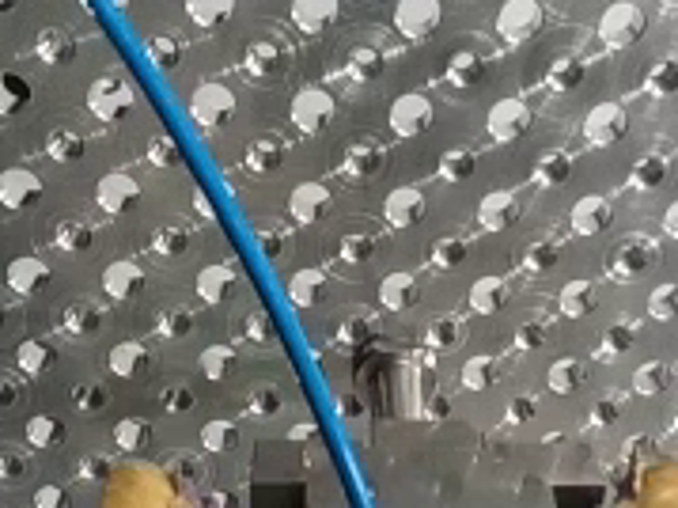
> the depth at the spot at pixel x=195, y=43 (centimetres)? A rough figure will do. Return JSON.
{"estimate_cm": 23}
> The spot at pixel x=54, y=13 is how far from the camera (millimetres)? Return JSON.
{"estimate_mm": 232}
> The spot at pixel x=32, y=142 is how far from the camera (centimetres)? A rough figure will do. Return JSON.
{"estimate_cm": 24}
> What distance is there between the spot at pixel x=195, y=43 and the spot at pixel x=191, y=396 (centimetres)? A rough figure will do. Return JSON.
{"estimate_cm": 8}
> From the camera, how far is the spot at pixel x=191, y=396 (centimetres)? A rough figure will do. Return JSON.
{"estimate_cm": 27}
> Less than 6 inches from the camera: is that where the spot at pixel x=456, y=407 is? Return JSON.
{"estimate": false}
